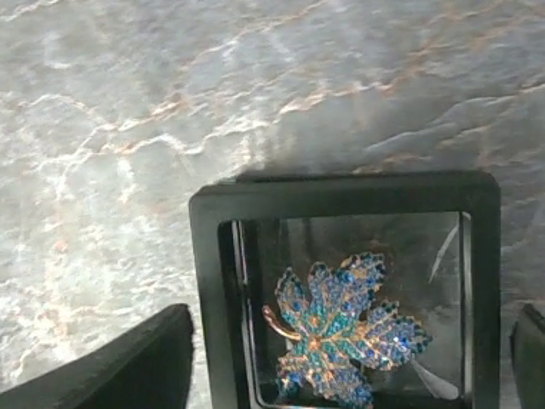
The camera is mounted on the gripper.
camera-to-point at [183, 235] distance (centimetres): 17.8
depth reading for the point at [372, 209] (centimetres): 13.5
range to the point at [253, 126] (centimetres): 16.5
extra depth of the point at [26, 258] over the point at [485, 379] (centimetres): 6.3
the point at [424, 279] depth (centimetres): 14.8
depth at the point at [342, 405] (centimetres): 15.3
